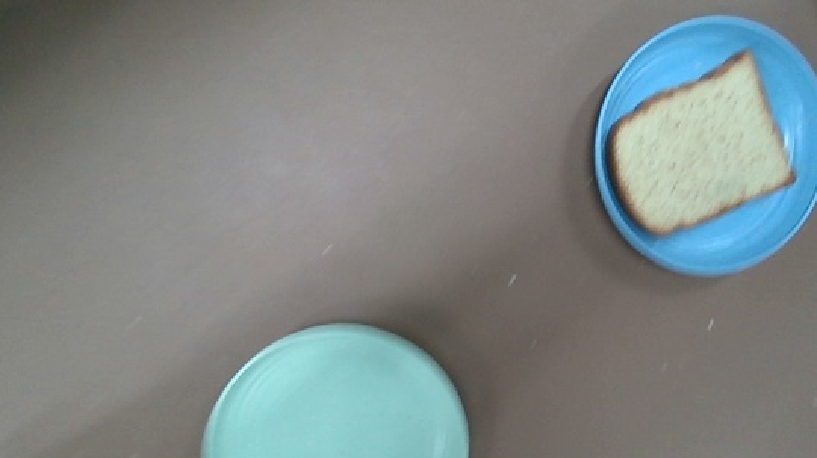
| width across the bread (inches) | 5.5 |
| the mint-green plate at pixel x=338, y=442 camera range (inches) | 18.4 |
